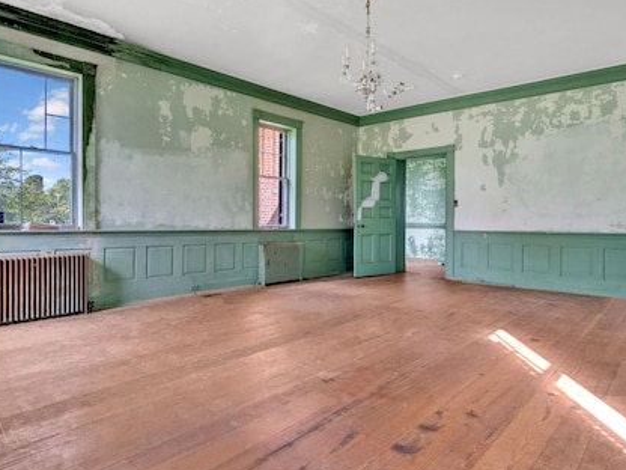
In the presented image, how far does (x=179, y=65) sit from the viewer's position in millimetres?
4981

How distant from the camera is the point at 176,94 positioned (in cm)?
503

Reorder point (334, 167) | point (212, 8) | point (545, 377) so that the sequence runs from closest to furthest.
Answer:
1. point (545, 377)
2. point (212, 8)
3. point (334, 167)

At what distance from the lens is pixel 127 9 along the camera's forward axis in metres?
3.72

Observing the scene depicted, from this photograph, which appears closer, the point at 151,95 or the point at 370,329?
the point at 370,329

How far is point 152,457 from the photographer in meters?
1.72

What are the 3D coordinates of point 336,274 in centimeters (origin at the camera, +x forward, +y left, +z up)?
(742, -40, -71)

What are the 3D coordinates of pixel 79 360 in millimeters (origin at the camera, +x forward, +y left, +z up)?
(2839, 1694, -898)

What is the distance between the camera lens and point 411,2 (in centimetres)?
360

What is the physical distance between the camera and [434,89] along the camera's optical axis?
621 centimetres

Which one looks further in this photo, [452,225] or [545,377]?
[452,225]

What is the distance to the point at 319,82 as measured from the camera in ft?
19.1

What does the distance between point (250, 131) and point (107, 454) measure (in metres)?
4.89

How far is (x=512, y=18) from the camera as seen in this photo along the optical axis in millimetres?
3984

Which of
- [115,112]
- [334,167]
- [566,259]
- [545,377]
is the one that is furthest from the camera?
[334,167]

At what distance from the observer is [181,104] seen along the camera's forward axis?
16.7ft

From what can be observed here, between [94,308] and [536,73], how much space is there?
6361 mm

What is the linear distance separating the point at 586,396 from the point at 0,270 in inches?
185

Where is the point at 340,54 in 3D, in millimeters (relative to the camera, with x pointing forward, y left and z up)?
(4779, -322, 2184)

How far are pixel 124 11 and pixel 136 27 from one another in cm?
34

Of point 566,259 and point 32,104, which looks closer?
point 32,104

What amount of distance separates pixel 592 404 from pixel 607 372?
64 cm

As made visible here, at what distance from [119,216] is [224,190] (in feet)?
4.98
